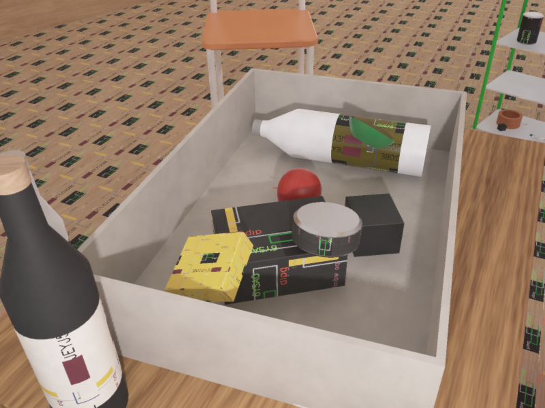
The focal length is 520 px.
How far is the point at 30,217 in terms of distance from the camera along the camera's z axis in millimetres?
403

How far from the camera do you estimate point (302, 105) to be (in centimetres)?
101.6

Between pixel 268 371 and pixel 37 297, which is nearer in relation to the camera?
pixel 37 297

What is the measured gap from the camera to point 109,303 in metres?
0.559

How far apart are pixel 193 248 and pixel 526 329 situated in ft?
3.725

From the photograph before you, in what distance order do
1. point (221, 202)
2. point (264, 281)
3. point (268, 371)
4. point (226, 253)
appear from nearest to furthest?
1. point (268, 371)
2. point (226, 253)
3. point (264, 281)
4. point (221, 202)

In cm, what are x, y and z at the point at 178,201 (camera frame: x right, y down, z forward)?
(-14.3, -0.4, 79.0)

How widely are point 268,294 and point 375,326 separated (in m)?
0.141

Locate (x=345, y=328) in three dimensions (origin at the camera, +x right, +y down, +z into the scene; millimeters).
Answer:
(89, 152, 636)

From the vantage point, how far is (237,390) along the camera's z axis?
0.572 m

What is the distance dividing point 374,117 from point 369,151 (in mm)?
135

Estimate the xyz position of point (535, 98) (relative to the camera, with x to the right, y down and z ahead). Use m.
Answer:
(1.059, -0.424, 2.105)

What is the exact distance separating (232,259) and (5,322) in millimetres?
315

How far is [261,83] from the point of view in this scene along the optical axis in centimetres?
101.8

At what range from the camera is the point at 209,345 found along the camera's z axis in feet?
1.785

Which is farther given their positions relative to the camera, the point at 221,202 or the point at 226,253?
the point at 221,202

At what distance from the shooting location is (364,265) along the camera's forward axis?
0.726 meters

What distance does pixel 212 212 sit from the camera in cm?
72.0

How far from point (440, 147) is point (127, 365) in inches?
26.59

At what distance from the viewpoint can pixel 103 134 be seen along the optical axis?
7.682ft

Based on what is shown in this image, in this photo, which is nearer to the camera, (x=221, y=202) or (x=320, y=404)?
(x=320, y=404)

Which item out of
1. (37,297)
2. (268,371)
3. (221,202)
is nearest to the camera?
(37,297)

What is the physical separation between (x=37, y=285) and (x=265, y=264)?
28.7cm
